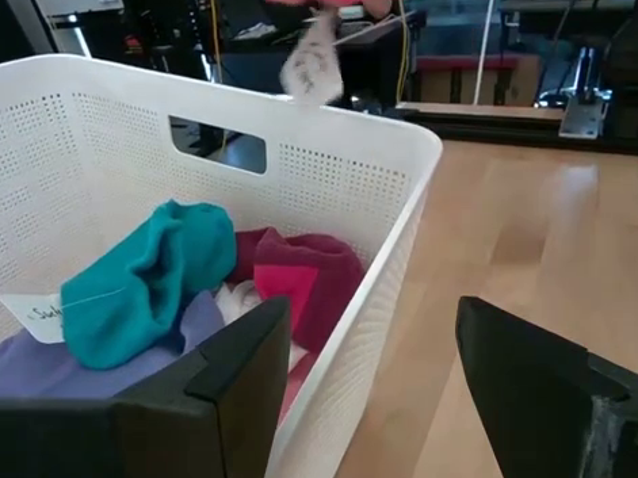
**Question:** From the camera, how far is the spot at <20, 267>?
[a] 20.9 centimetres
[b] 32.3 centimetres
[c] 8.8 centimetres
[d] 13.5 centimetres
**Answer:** [b] 32.3 centimetres

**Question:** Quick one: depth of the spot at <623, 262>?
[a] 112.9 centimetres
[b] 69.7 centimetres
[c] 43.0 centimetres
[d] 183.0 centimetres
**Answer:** [c] 43.0 centimetres

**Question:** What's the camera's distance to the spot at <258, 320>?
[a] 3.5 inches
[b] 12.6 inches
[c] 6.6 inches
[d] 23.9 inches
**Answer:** [a] 3.5 inches

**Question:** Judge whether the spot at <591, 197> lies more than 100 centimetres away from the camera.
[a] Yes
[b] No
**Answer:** [b] No

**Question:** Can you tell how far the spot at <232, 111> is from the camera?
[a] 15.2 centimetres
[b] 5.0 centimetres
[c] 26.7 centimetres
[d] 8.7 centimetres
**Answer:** [c] 26.7 centimetres

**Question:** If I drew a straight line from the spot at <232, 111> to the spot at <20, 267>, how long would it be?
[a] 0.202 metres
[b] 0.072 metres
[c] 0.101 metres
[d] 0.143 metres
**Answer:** [a] 0.202 metres

